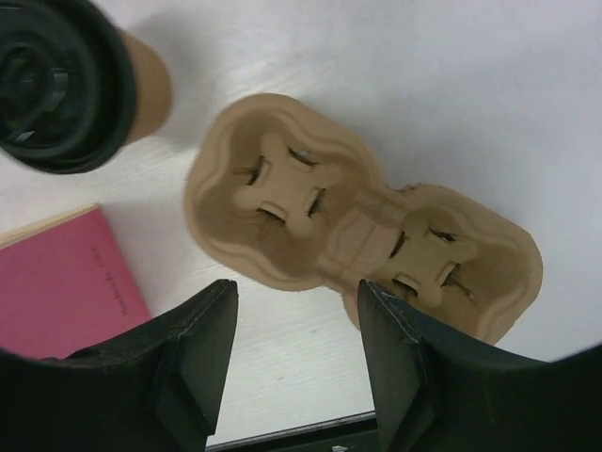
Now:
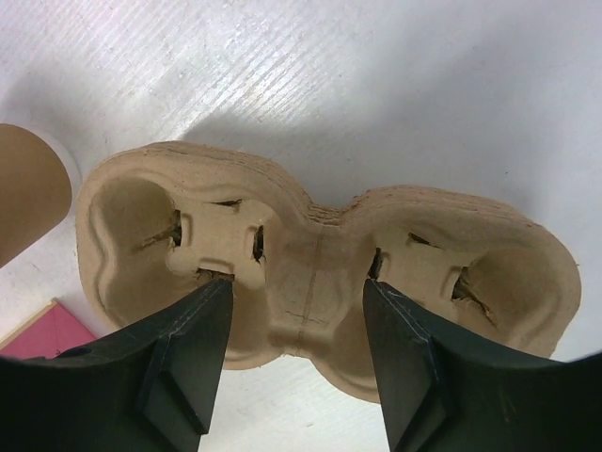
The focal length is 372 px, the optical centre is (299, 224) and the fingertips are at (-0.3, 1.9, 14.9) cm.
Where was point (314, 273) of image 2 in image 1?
[374, 225]
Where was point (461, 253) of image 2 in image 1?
[460, 251]
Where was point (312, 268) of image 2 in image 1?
[374, 222]
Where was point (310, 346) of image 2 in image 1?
[344, 285]
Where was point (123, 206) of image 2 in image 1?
[242, 136]
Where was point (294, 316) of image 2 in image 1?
[346, 256]
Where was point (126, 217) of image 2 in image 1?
[239, 145]
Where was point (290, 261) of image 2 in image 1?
[359, 212]
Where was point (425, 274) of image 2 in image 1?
[429, 261]
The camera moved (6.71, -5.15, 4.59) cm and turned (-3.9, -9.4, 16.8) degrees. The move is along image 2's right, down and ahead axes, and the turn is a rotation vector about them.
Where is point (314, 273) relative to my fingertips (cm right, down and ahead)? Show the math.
In image 1: (374, 225)
Lens distortion: small
Without the rotation = (374, 225) rotated by (3.9, 9.4, -16.8) degrees = (433, 167)
Disparity in x = 433 - 314 = 119 px
Pixels from centre = 433 - 299 = 134 px
Depth = (focal length × move right - pixels from centre × move ahead) / disparity = (372 × 6.71 - 134 × 4.59) / 119 = (2496.12 - 615.06) / 119 = 1881.06 / 119 = 15.8 cm
Right of the camera = (x - centre x) × depth / focal length = (314 - 299) × 15.8 / 372 = 0.6 cm
Down from the camera = (y - centre y) × depth / focal length = (273 - 224) × 15.8 / 372 = 2.1 cm
From the fingertips = (right, down, depth) - fingertips = (0.6, 2.1, 15.8) - (-0.3, 1.9, 14.9) = (0.9, 0.2, 0.9) cm
Between the fingers? yes
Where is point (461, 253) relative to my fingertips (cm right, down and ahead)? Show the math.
In image 1: (460, 251)
Lens distortion: small
Without the rotation = (460, 251) rotated by (3.9, 9.4, -16.8) degrees = (536, 166)
Disparity in y = 166 - 253 = -87 px
Pixels from centre = 166 - 224 = -58 px
Depth = (focal length × move down - pixels from centre × move ahead) / disparity = (372 × (-5.15) - (-58) × 4.59) / (-87) = (-1915.8 - (-266.22)) / (-87) = -1649.58 / (-87) = 19.0 cm
Right of the camera = (x - centre x) × depth / focal length = (461 - 299) × 19.0 / 372 = 8.3 cm
Down from the camera = (y - centre y) × depth / focal length = (253 - 224) × 19.0 / 372 = 1.5 cm
From the fingertips = (right, down, depth) - fingertips = (8.3, 1.5, 19.0) - (-0.3, 1.9, 14.9) = (8.6, -0.4, 4.1) cm
Between the fingers? no
